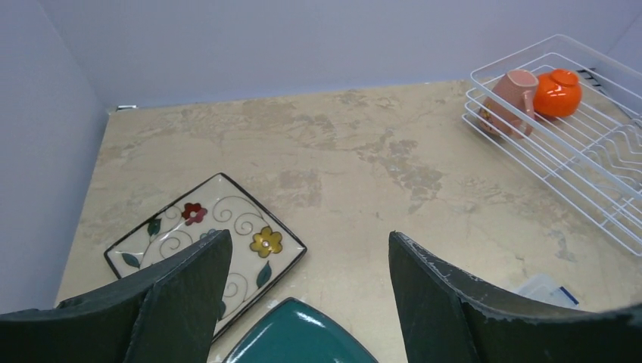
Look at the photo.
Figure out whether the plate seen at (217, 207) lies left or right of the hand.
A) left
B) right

A)

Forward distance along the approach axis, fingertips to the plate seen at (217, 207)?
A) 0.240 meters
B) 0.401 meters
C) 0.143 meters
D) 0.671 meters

A)

